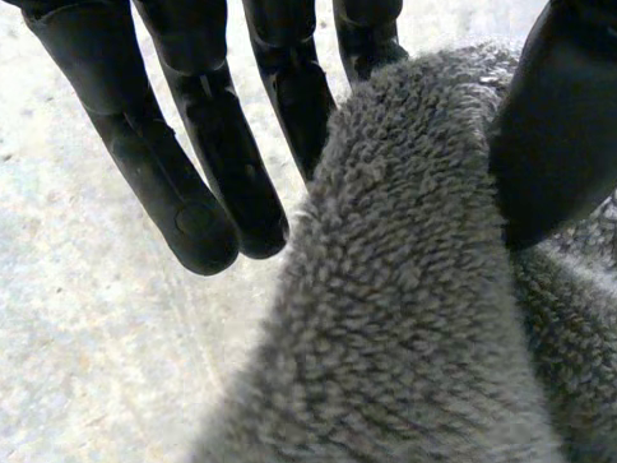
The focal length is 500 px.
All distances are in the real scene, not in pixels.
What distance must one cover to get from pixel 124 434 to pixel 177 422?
0.069 metres

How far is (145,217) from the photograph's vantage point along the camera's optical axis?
700 mm

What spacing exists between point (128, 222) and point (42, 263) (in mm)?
113

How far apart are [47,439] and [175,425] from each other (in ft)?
0.502

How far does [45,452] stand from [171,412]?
15.3 cm

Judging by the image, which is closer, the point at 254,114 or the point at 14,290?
the point at 14,290

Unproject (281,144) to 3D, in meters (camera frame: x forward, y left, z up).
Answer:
(0.798, 0.041, 0.134)

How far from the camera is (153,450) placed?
67.6 centimetres

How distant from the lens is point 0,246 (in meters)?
0.624

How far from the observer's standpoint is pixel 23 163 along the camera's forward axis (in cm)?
64.3

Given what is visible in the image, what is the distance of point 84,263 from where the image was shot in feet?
2.171

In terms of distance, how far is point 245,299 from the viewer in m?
0.750

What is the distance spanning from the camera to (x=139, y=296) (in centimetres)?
68.7

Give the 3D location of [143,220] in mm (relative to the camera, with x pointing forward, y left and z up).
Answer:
(698, 222, 14)

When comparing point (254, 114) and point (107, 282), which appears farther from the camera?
point (254, 114)

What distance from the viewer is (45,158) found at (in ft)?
2.143

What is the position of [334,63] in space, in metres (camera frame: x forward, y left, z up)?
(0.848, -0.045, 0.278)

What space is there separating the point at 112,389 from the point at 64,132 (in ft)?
1.104

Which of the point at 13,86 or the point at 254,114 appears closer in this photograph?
the point at 13,86

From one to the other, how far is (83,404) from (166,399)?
0.102 m

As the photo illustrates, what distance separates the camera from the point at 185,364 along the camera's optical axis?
0.704 m
